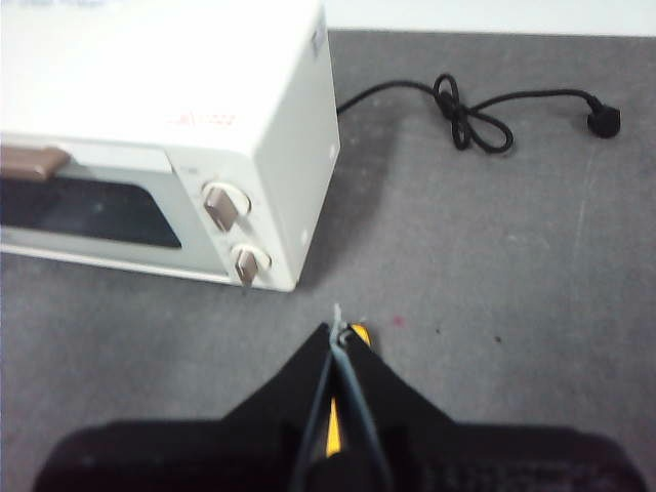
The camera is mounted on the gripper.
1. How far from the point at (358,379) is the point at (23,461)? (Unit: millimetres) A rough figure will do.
424
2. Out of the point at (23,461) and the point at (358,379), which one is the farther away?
point at (23,461)
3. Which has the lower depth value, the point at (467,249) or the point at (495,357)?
point at (495,357)
